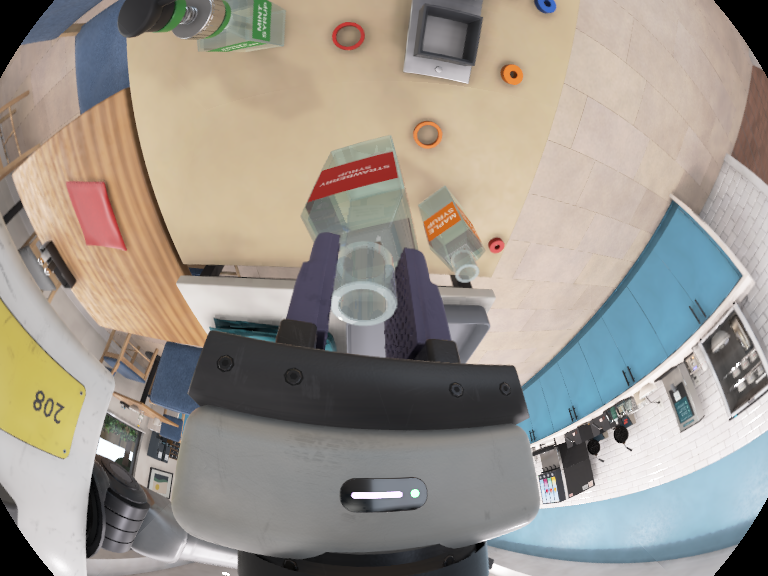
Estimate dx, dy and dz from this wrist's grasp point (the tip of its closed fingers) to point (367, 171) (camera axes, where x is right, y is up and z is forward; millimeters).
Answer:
(0, 61, 16)

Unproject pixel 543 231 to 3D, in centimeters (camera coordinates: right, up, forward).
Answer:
(93.6, 33.2, 133.0)

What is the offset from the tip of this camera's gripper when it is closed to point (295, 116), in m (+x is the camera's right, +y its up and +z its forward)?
(-0.114, 0.231, 0.170)

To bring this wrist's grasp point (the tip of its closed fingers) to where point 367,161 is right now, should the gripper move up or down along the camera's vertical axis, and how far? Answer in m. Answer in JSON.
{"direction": "up", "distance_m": 0.075}

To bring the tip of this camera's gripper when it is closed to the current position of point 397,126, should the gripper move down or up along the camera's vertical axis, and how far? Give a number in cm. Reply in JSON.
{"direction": "up", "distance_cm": 21.7}

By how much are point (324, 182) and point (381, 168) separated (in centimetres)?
3.7

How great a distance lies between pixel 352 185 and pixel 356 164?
3.6cm

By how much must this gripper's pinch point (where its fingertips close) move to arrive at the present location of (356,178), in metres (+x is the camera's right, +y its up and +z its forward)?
(-0.006, 0.055, 0.013)

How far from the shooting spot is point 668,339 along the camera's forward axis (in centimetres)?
107.2

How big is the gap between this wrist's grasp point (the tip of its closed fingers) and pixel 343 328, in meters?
0.460

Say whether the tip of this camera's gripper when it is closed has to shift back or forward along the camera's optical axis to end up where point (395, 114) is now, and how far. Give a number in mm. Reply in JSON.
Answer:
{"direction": "forward", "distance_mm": 178}

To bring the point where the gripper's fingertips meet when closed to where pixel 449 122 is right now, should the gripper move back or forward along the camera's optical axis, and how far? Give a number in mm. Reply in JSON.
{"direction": "forward", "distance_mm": 185}

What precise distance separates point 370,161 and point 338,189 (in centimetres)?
3.9

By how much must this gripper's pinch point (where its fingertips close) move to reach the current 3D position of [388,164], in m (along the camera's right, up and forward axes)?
(0.013, 0.066, 0.017)

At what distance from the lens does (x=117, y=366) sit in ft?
5.288

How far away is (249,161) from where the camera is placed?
34.2 centimetres

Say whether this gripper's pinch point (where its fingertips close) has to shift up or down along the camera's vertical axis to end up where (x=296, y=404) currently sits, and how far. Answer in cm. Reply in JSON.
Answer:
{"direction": "down", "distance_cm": 3.5}

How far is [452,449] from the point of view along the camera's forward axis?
0.178ft

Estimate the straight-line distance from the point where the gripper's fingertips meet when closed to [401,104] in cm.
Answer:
29.5

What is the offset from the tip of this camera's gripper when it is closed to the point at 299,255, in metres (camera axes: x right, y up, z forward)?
(-0.152, 0.053, 0.354)
